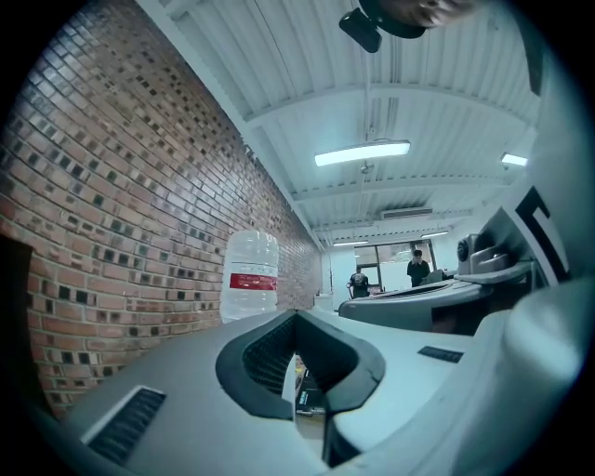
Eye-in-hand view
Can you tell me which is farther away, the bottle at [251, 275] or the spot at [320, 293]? the spot at [320, 293]
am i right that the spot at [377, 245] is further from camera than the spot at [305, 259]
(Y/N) Y
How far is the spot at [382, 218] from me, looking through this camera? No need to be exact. 3.2 m
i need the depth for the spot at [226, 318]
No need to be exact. 0.4 m
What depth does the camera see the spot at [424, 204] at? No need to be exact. 3.0 m
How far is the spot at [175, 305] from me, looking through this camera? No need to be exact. 0.5 m
